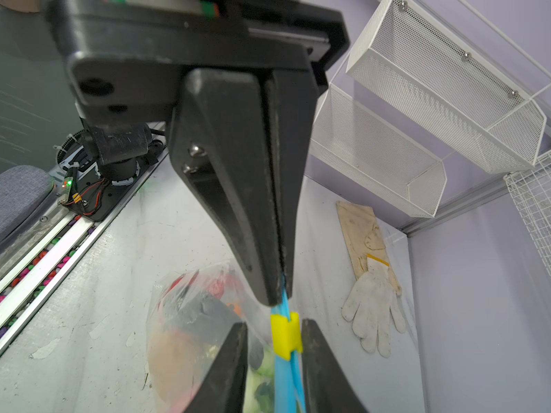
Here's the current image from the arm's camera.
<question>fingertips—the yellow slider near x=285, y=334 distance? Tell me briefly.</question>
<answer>That's about 0.9 cm.</answer>
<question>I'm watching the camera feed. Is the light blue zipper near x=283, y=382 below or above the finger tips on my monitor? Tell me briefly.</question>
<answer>In the photo, the light blue zipper near x=283, y=382 is below the finger tips.</answer>
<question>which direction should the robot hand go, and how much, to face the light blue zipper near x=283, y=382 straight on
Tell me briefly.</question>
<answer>0.5 cm to the right and 0.5 cm down should do it.</answer>
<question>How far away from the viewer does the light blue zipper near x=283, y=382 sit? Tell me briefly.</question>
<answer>That's 8.4 cm.</answer>
